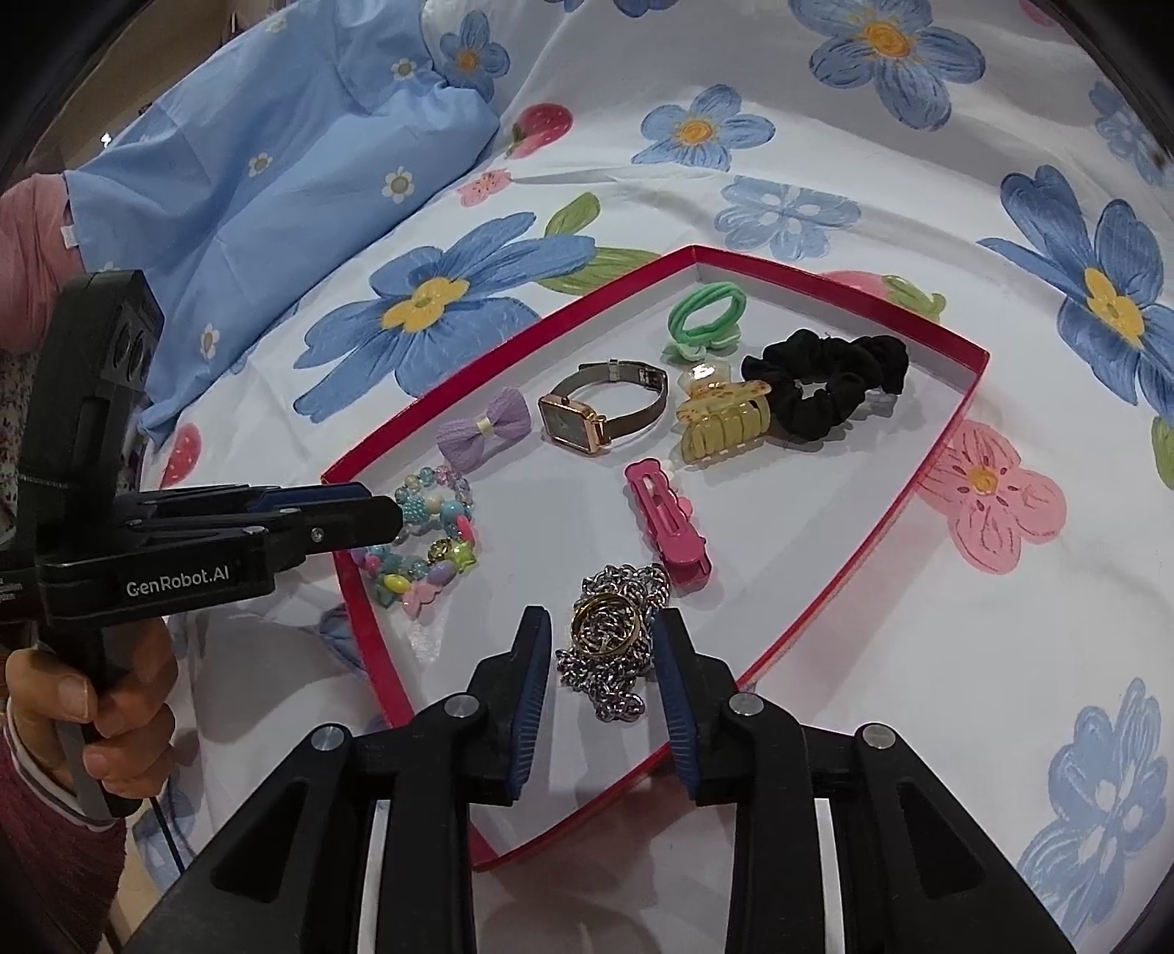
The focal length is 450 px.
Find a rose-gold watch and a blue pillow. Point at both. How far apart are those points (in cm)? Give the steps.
Rose-gold watch: at (587, 418), depth: about 19.3 cm
Blue pillow: at (279, 183), depth: about 40.0 cm
Offset across the image: about 61.6 cm
Depth offset = 40.0 - 19.3 = 20.7 cm
Total distance = sqrt(offset across the image^2 + depth offset^2) = sqrt(61.6^2 + 20.7^2) = 65.0 cm
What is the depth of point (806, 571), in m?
0.146
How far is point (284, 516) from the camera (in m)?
0.125
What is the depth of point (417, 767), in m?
0.060
